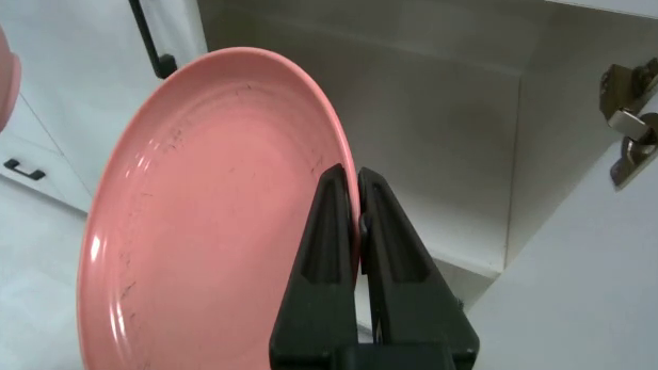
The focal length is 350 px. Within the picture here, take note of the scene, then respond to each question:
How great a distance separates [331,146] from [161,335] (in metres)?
0.126

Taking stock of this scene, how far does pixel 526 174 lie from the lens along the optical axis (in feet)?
1.483

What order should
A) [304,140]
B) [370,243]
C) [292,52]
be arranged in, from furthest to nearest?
[292,52] > [304,140] > [370,243]

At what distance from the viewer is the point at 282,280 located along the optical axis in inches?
5.59

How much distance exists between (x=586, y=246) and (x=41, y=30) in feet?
1.907

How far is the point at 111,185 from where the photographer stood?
7.40 inches

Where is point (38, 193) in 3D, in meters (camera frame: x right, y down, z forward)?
(-0.867, 0.026, 1.014)

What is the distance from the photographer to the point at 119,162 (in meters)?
0.188

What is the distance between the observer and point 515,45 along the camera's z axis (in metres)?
0.686

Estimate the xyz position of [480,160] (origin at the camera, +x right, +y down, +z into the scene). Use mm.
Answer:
(232, -37, 526)

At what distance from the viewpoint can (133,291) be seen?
0.181 metres

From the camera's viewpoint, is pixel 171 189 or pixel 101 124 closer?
pixel 171 189

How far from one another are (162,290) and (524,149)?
507mm

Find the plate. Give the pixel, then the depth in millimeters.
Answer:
(213, 220), 169 millimeters

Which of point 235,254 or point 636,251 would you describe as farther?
point 636,251

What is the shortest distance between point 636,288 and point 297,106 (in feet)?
0.733

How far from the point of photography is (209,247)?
0.548ft

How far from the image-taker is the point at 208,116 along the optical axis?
17.7 cm
